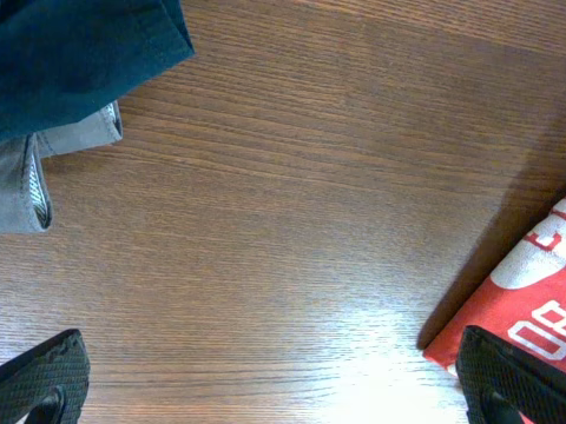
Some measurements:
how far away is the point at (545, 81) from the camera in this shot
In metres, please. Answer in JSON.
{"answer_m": 0.264}

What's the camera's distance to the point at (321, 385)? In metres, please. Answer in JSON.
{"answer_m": 0.299}

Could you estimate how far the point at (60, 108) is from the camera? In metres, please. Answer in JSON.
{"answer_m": 0.150}

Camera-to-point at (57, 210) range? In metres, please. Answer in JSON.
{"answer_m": 0.229}

